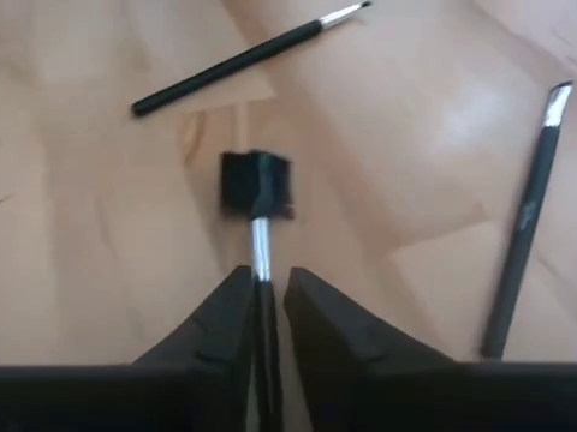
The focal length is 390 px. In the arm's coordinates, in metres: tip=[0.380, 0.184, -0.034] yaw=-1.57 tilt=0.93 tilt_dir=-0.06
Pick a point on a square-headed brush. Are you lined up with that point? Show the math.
Square-headed brush: at (256, 197)
Going straight down, the gripper lands at: (275, 284)
Error right in the picture ≈ -0.008 m
Error up in the picture ≈ 0.015 m
Picture right, in the arm's axes = (cos(yaw), sin(yaw)) = (cos(-1.57), sin(-1.57)) = (0.001, -1.000)
Picture up, in the arm's axes = (-sin(yaw), cos(yaw)) = (1.000, 0.001)
Move = error right × picture right + error up × picture up = -0.008 × (0.001, -1.000) + 0.015 × (1.000, 0.001) = (0.015, 0.008) m
Target = tip + move = (0.380, 0.184) + (0.015, 0.008) = (0.395, 0.192) m
Distance to move = √(0.015² + 0.008²) = 0.017 m
Lined up (within 0.02 m)? 0.017 < 0.02, so yes
